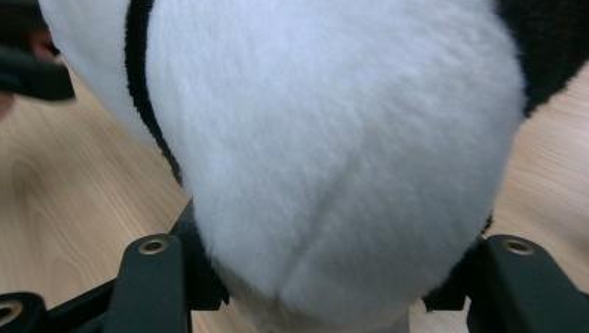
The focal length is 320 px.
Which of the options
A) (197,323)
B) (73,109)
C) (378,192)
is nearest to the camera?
(378,192)

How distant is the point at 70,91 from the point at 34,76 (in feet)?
0.055

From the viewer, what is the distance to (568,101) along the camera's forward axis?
0.243 metres

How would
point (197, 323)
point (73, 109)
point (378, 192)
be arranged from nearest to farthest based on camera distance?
point (378, 192)
point (197, 323)
point (73, 109)

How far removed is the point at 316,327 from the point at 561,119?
25.8 cm

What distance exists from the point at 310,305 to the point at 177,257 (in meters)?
0.030

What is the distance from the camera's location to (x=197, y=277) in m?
0.076

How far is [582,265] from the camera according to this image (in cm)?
17.7

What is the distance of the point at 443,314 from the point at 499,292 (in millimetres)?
129

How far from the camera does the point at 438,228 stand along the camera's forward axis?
0.185ft

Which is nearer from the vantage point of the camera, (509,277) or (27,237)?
(509,277)

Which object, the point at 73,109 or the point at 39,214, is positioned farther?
the point at 73,109

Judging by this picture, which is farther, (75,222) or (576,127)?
(75,222)

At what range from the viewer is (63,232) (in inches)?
9.95

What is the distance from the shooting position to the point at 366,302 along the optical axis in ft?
0.219

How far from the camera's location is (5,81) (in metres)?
0.166

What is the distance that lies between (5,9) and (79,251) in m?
0.168

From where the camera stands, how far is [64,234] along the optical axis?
25.1 cm

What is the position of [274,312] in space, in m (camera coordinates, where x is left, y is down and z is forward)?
(0.005, 0.033, 0.072)

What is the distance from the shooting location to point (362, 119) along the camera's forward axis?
5.0cm

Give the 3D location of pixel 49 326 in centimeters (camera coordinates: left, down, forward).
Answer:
(4.8, 3.1, 6.1)

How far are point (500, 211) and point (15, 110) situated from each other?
50.5 cm

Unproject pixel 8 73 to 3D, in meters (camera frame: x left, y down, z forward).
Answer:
(0.148, -0.048, 0.163)
